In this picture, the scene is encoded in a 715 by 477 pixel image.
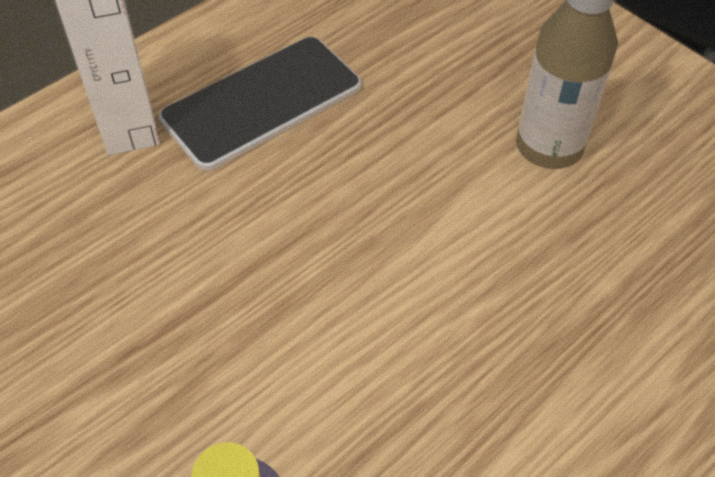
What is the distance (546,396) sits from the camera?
0.572 m

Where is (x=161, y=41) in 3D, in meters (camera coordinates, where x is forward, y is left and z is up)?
(0.764, 0.168, 0.169)

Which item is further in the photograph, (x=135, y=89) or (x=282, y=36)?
(x=282, y=36)

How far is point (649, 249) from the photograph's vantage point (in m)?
0.640

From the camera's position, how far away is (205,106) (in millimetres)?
708

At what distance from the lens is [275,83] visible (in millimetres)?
723

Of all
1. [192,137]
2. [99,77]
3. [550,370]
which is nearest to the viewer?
[550,370]

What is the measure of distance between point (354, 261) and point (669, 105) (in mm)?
298

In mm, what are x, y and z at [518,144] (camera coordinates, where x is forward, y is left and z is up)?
(691, -125, 73)

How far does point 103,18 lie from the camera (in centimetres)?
58.7

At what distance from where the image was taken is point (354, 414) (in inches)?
22.21

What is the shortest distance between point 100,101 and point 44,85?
1314mm

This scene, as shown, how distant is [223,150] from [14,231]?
163mm

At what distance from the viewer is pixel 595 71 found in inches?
23.73

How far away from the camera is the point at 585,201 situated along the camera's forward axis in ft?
2.181

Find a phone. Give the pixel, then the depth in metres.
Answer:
(258, 102), 0.711 metres

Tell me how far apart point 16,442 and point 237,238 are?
0.200 meters

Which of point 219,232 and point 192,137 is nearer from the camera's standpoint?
point 219,232
